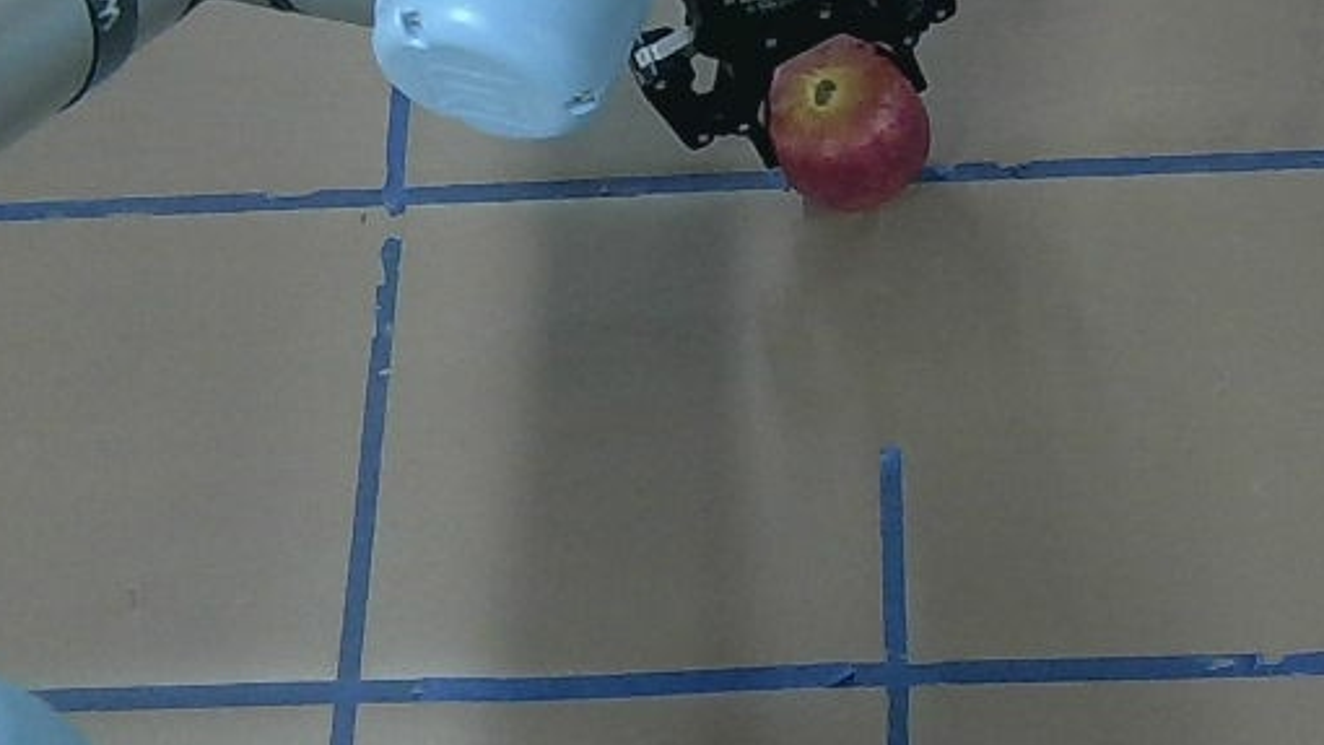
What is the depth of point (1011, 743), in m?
0.771
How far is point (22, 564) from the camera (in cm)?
82.8
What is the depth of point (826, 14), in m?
0.756
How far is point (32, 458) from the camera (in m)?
0.849
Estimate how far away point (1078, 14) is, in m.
0.913
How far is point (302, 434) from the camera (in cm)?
84.4
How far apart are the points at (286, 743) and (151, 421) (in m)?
0.170
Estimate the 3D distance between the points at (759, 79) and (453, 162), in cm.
20.7
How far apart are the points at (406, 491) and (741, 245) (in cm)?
19.3
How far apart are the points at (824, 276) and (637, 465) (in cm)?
12.6
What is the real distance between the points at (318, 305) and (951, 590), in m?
0.332
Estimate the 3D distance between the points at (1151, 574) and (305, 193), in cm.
44.8
